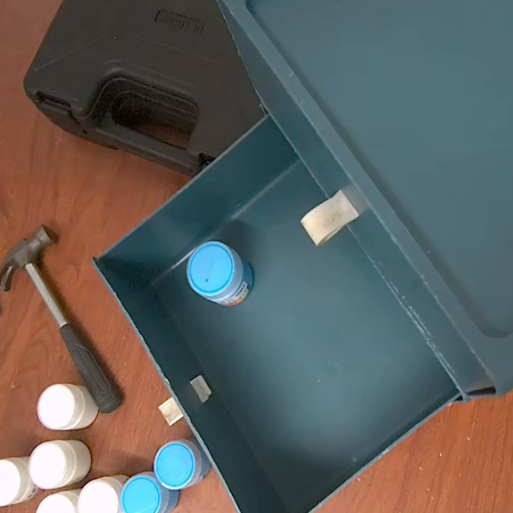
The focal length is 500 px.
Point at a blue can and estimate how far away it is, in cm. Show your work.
Position in the image: (219, 274)
Endpoints: (204, 297), (234, 251)
Apparent size = sqrt((234 - 204)^2 + (297 - 251)^2) = 55 px
Physical size ≈ 3.4 cm
Distance = focal length * physical size / apparent size = 500 * 3.4 / 55 = 30.9 cm
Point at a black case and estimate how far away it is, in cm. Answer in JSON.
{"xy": [135, 79], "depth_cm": 39.0}
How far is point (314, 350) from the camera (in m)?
0.345
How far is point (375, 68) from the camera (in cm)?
19.1
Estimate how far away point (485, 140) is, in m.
0.181
